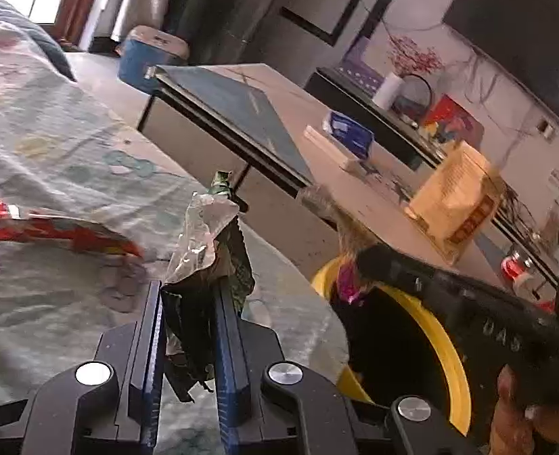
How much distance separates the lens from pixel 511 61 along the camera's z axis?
1.907 metres

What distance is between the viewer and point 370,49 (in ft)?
7.419

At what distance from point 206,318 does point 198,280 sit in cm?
1.0

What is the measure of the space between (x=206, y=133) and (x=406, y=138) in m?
1.367

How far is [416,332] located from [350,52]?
211.9 centimetres

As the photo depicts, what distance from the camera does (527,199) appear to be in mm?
2155

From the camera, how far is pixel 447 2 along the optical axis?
2.000m

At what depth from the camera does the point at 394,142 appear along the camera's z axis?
2.013m

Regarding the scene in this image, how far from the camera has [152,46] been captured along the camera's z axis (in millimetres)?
1658

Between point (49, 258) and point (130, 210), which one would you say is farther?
point (130, 210)

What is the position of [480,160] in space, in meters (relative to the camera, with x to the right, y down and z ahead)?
(0.497, -0.150, 0.925)

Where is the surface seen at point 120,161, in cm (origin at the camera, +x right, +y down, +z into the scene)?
(-13.6, -5.7, 33.7)

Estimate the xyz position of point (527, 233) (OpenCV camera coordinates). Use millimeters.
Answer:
(1387, 60, 2010)

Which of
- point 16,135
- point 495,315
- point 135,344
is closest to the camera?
point 135,344

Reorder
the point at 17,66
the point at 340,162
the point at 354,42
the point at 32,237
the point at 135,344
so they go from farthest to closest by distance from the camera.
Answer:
the point at 354,42
the point at 340,162
the point at 17,66
the point at 32,237
the point at 135,344

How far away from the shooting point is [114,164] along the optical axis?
330 mm

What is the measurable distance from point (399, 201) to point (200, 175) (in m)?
0.544

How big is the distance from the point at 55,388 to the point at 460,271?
1.081 metres

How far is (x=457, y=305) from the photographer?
179 mm

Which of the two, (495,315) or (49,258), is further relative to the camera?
(49,258)

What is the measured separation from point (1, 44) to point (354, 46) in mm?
2256

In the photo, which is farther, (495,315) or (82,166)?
(82,166)

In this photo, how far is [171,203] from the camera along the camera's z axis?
33.4 cm
